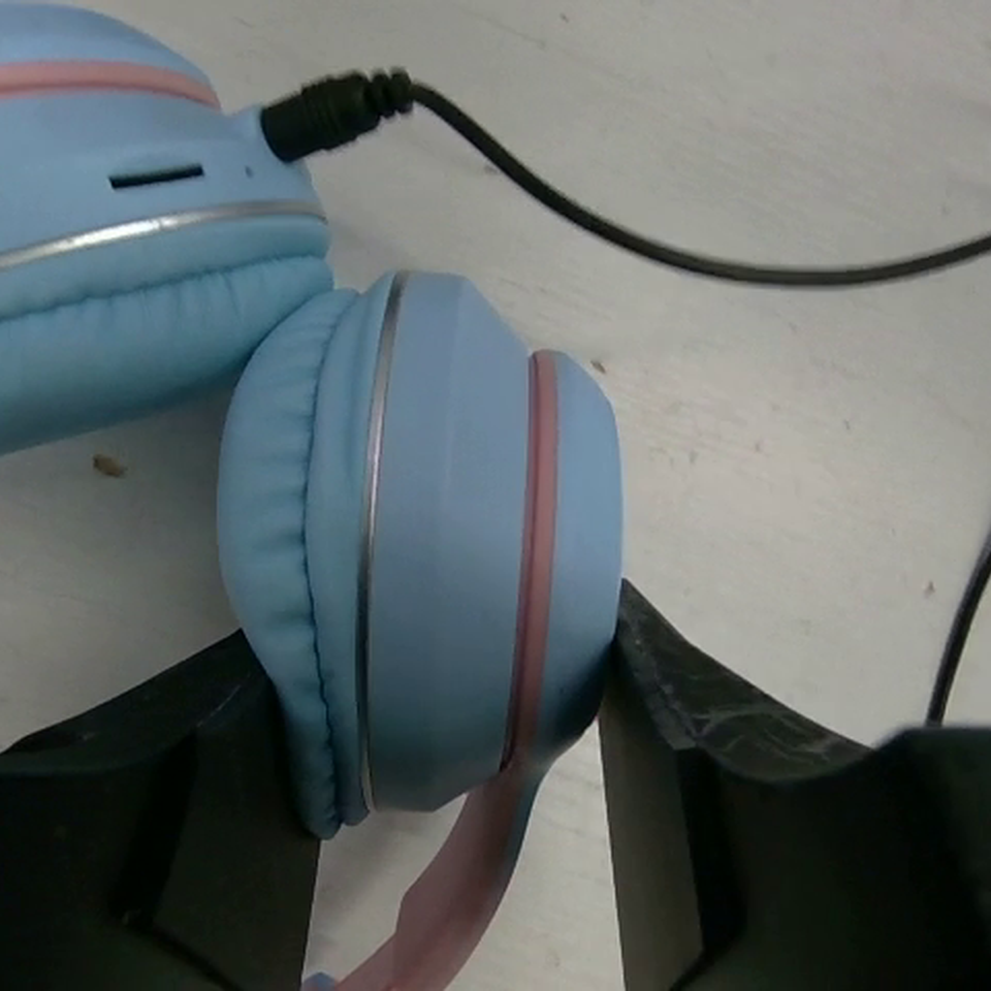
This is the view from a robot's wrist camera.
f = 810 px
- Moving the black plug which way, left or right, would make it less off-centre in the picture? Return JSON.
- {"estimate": "right"}
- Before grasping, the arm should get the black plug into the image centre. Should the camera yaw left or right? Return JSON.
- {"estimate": "left"}
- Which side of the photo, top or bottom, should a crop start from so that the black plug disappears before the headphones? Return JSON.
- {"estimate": "top"}
